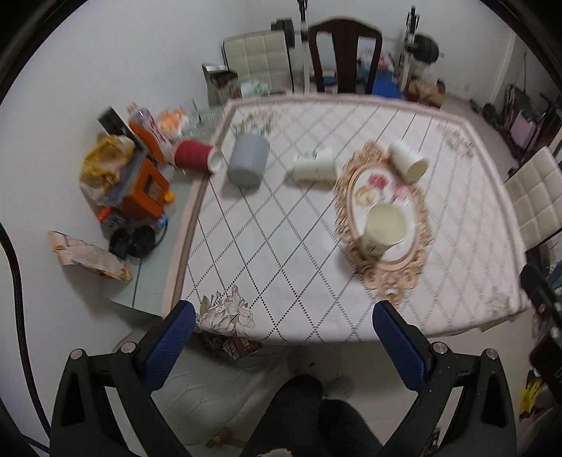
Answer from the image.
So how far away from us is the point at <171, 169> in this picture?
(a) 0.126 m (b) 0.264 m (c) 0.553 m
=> (c) 0.553 m
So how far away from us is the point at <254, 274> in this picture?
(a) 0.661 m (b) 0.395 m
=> (b) 0.395 m
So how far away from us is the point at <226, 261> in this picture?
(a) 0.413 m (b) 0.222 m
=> (a) 0.413 m
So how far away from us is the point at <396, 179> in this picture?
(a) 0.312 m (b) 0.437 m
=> (b) 0.437 m
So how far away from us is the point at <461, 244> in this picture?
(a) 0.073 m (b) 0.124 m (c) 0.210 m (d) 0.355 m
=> (d) 0.355 m
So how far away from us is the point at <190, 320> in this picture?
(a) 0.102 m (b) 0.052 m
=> (a) 0.102 m
